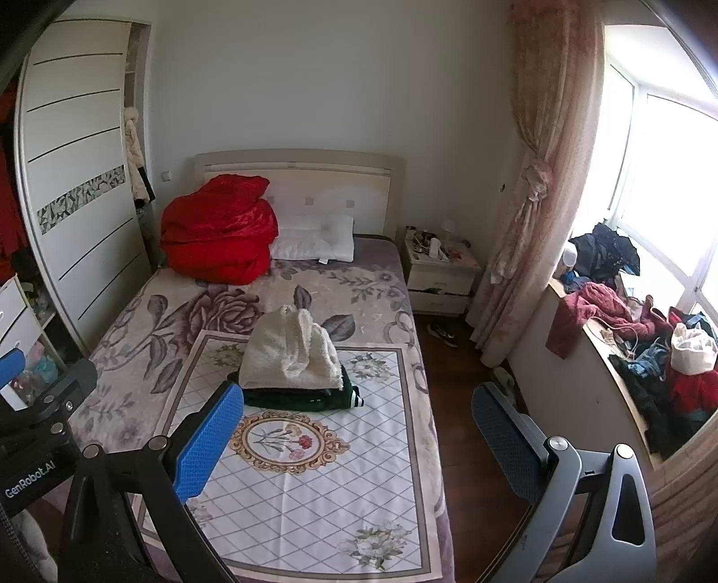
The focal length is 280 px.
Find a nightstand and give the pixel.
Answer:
(442, 273)

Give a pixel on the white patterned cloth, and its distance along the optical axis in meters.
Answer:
[313, 484], 0.822 meters

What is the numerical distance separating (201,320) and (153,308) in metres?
0.351

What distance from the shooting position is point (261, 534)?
2.143 feet

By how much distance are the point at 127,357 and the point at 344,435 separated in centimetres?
108.7

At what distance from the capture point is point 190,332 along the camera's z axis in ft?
3.951

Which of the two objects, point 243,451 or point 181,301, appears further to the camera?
point 181,301

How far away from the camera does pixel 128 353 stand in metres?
1.030

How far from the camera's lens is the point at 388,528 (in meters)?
0.733

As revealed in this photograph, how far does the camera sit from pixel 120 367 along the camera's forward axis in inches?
38.03

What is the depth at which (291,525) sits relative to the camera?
69.6cm

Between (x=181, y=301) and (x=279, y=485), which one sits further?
(x=181, y=301)

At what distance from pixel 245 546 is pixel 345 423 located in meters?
0.599

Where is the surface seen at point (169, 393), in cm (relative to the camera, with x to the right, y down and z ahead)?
(-79.4, 32.4, 95.3)

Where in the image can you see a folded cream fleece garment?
(289, 354)

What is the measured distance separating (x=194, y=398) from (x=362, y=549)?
83.9cm

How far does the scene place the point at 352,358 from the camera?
125.9cm

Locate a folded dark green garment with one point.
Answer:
(305,396)

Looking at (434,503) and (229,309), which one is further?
(229,309)

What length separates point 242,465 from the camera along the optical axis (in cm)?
81.8

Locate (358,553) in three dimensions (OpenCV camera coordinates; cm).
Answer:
(-0.9, 74.2, 65.8)
